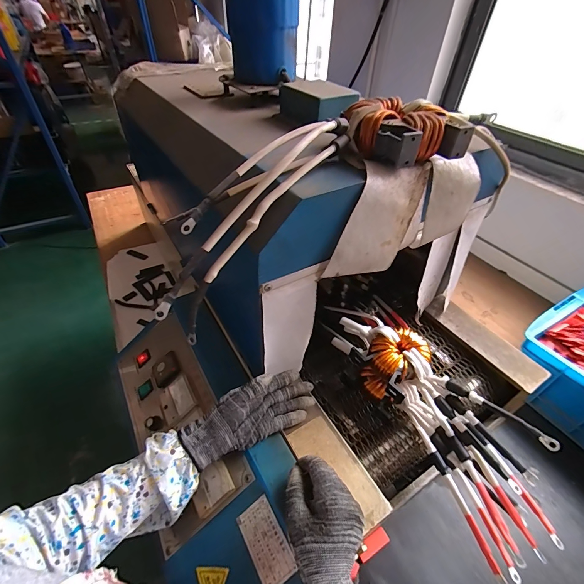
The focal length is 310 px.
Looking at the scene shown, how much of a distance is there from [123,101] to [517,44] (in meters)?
1.161

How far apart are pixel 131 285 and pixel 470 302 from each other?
106.1 cm

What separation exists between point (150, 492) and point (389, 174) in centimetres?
45.8

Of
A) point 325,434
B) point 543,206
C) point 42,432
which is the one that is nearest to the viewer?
point 325,434

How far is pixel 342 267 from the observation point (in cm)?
37.2

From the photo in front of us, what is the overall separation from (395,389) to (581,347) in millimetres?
506

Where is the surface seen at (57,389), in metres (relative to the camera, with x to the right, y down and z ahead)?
(-1.076, 0.449, 1.420)

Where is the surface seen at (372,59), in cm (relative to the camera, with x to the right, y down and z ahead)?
(31.8, -92.0, 122.4)

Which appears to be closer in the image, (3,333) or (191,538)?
(191,538)

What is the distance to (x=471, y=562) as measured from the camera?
0.518 meters

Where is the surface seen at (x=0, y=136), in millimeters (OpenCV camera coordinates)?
(-1692, -905, 1798)

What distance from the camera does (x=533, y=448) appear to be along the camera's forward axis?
656 millimetres

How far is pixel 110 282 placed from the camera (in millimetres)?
972

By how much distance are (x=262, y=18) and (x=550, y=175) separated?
91.8cm

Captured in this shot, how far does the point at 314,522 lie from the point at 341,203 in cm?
33.7

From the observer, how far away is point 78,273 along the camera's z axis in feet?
6.061

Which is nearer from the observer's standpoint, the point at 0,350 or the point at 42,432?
the point at 42,432

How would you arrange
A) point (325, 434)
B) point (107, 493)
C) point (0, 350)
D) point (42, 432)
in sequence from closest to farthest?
point (107, 493), point (325, 434), point (42, 432), point (0, 350)

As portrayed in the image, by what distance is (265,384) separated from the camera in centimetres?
43.5

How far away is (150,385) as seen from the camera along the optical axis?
1.822 feet

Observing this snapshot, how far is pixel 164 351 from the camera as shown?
572 millimetres

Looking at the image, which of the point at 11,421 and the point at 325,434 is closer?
the point at 325,434

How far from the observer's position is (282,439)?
437mm
